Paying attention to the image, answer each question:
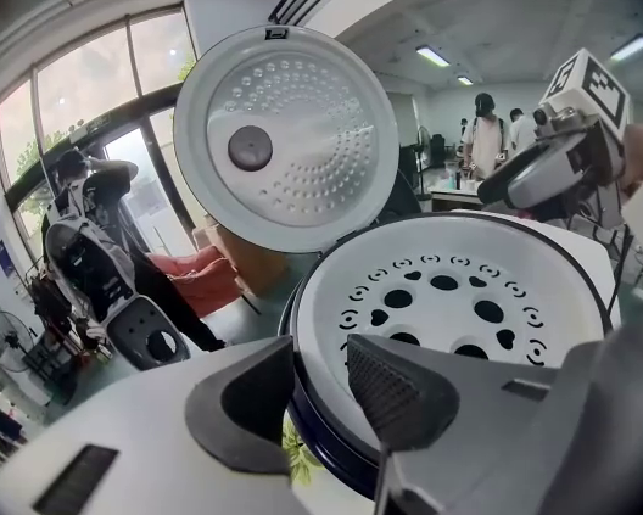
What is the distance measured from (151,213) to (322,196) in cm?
287.8

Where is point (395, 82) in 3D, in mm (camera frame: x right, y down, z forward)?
(1922, -4476, 3393)

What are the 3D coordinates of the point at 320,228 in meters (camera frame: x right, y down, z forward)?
(-0.001, -0.034, 0.212)

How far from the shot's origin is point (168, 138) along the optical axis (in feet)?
5.727

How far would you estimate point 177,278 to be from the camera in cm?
105.0

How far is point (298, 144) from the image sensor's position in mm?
181

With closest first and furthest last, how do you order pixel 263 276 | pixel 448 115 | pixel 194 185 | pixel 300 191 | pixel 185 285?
1. pixel 194 185
2. pixel 300 191
3. pixel 185 285
4. pixel 263 276
5. pixel 448 115

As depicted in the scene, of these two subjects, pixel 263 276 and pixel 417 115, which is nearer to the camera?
pixel 263 276

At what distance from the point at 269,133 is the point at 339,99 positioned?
103mm

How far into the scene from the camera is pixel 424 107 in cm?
411.1

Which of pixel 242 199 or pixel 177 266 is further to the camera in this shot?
pixel 177 266

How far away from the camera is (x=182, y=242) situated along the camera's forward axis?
2.262 metres

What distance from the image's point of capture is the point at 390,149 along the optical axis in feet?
0.731

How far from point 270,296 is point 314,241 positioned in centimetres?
162.7

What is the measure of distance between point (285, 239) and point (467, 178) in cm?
200.9

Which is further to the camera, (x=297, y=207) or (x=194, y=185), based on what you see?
(x=297, y=207)

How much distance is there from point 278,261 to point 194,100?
185.1cm

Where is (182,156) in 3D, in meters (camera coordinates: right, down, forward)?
(-0.115, -0.082, 0.117)

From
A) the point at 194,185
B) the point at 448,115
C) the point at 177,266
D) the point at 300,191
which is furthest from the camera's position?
the point at 448,115

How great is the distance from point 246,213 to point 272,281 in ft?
5.950

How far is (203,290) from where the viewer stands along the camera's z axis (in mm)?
1184

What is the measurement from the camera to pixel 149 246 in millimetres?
1971

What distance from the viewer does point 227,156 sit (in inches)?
5.73
